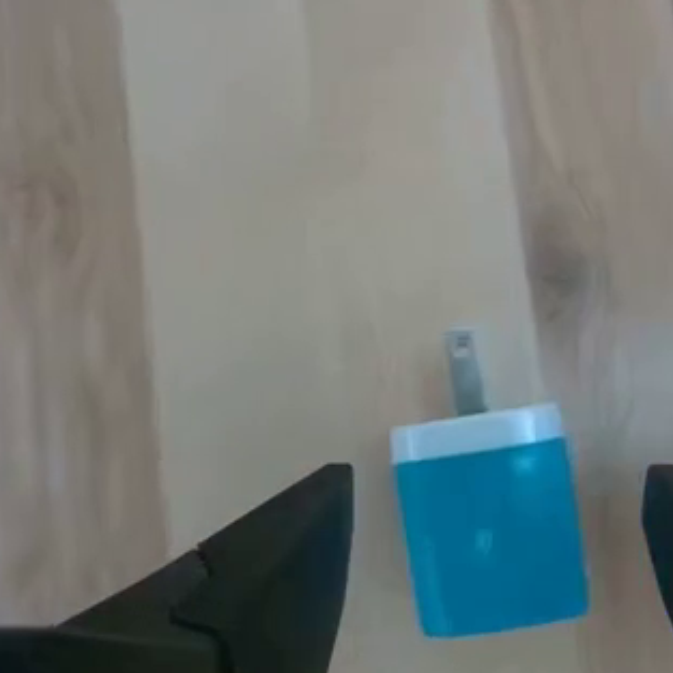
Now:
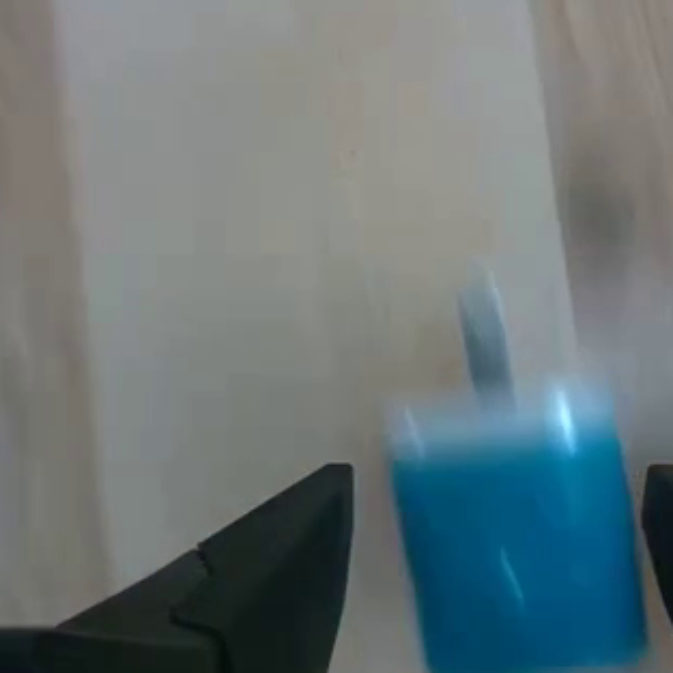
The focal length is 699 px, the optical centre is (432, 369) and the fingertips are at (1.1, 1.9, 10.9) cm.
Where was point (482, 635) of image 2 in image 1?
[467, 602]
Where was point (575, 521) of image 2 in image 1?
[538, 509]
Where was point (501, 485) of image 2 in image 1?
[476, 475]
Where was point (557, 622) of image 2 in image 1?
[525, 588]
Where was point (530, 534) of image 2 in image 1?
[502, 520]
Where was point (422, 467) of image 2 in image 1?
[414, 467]
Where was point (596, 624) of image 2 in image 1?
[554, 589]
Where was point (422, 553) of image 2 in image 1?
[416, 540]
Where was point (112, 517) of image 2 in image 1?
[171, 506]
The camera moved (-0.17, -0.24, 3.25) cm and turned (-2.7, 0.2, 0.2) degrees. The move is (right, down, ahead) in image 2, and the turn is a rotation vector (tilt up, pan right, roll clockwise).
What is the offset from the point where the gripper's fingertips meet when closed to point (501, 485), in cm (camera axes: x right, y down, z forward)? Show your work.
Match in image 1: (476, 475)
Lens distortion: small
Without the rotation = (476, 475) rotated by (2.7, -0.2, -0.2) degrees = (474, 441)
Shift in y = 441 - 485 = -44 px
Pixels from centre = 441 - 369 = 72 px
Depth = (focal length * move down - pixels from centre * move ahead) / shift = (699 * (-0.24) - 72 * 3.25) / (-44) = (-167.76 - 234) / (-44) = -401.76 / (-44) = 9.1 cm
Right of the camera = (x - centre x) * depth / focal length = (501 - 432) * 9.1 / 699 = 0.9 cm
Down from the camera = (y - centre y) * depth / focal length = (485 - 369) * 9.1 / 699 = 1.5 cm
Offset = (right, down, depth) - fingertips = (0.9, 1.5, 9.1) - (1.1, 1.9, 10.9) = (-0.2, -0.4, -1.8) cm
Between the fingers? yes
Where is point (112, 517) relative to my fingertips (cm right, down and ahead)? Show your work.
Match in image 1: (171, 506)
Lens distortion: small
Without the rotation = (171, 506) rotated by (2.7, -0.2, -0.2) degrees = (171, 473)
Shift in x = 171 - 112 = 59 px
Pixels from centre = 171 - 432 = -261 px
Depth = (focal length * move right - pixels from centre * move ahead) / shift = (699 * (-0.17) - (-261) * 3.25) / 59 = (-118.83 - (-848.25)) / 59 = 729.42 / 59 = 12.4 cm
Right of the camera = (x - centre x) * depth / focal length = (112 - 432) * 12.4 / 699 = -5.7 cm
Down from the camera = (y - centre y) * depth / focal length = (517 - 369) * 12.4 / 699 = 2.6 cm
Offset = (right, down, depth) - fingertips = (-5.7, 2.6, 12.4) - (1.1, 1.9, 10.9) = (-6.8, 0.7, 1.5) cm
Between the fingers? no
